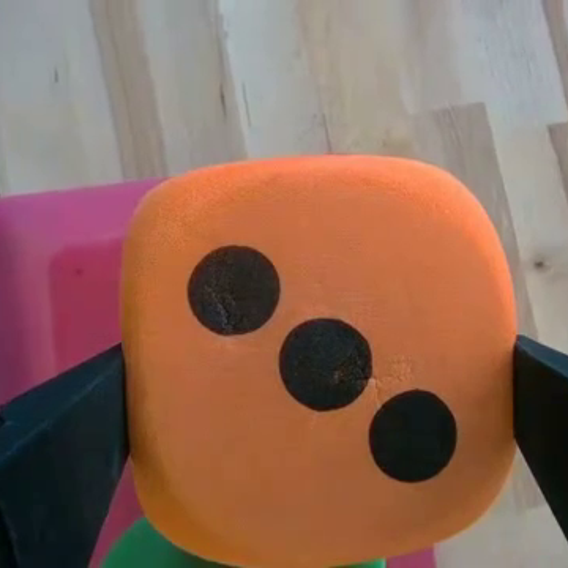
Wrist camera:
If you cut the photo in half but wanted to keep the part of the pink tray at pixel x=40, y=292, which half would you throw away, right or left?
right
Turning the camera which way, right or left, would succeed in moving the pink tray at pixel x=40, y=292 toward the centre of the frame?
left
